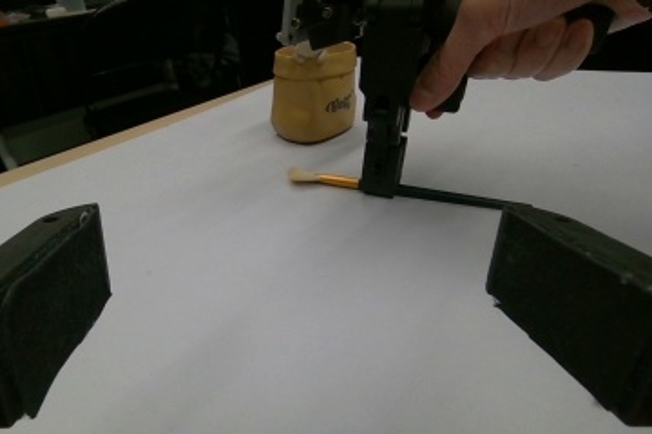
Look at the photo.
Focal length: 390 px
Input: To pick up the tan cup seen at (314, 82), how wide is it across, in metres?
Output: 0.074 metres
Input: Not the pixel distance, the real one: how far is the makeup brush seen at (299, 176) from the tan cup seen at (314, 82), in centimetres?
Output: 9.3 centimetres
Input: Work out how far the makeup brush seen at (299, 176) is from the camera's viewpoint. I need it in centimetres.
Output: 31.1 centimetres
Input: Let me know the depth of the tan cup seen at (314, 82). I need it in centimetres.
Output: 34.4 centimetres
